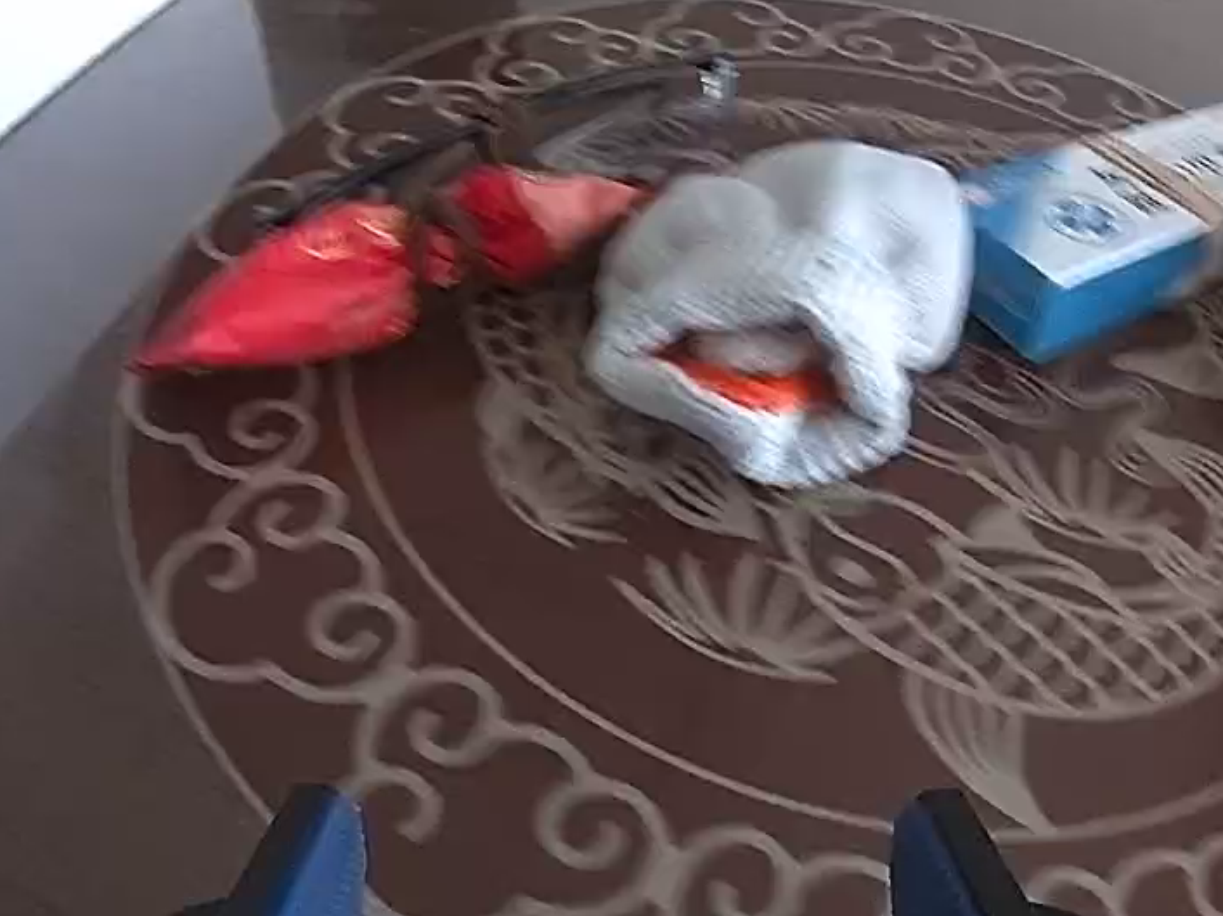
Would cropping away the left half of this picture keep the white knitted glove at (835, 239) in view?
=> Yes.
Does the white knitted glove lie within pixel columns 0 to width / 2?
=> No.
